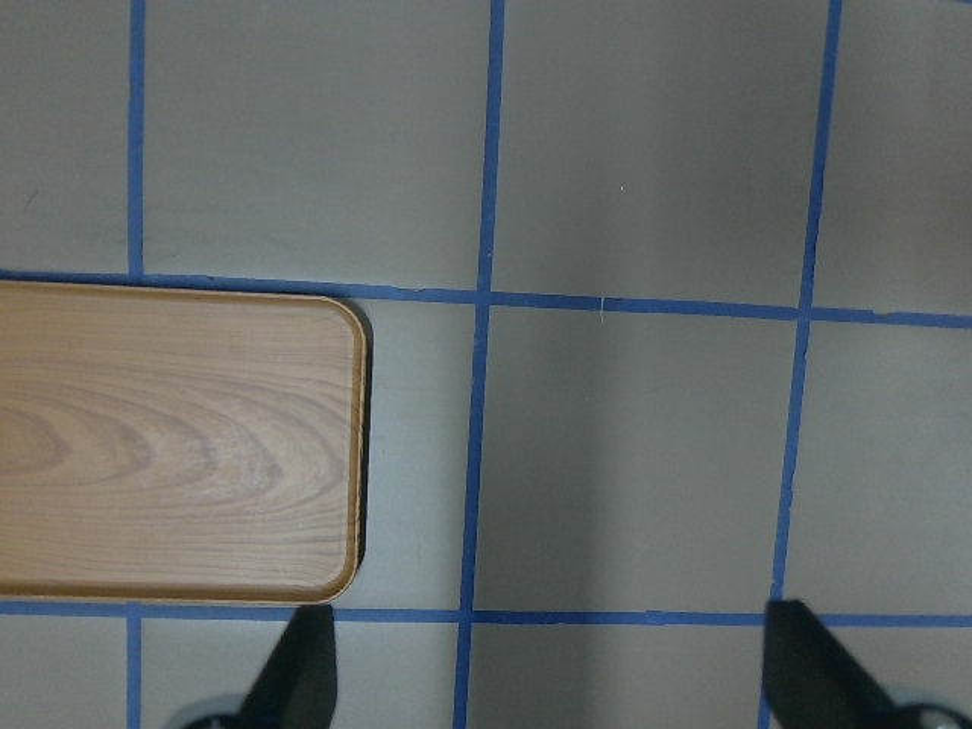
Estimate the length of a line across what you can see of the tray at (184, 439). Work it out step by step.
Real size: about 22.5 cm
Edge pixels: (175, 598), (184, 290)
Size in pixels = sqrt((184 - 175)^2 + (598 - 290)^2) = 308 px
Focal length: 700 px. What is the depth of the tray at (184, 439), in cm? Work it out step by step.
Distance from the camera = focal length * real size / size in pixels = 700 * 22.5 / 308 = 51.1 cm
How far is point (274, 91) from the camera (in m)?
0.484
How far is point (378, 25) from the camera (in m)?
0.485
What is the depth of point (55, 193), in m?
0.480
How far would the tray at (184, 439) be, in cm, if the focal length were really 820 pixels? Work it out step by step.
Distance from the camera = focal length * real size / size in pixels = 820 * 22.5 / 308 = 59.9 cm
